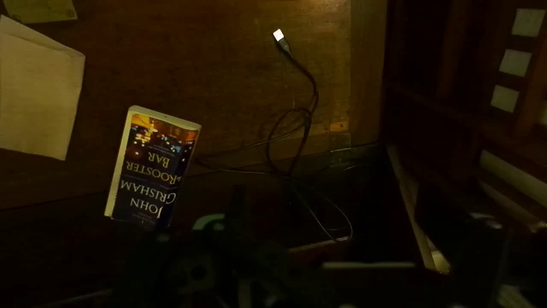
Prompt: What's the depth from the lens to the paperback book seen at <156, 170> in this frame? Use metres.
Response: 0.497 m

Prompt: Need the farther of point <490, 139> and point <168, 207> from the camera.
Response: point <168, 207>

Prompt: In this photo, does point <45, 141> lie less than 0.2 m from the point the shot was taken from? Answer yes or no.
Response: no

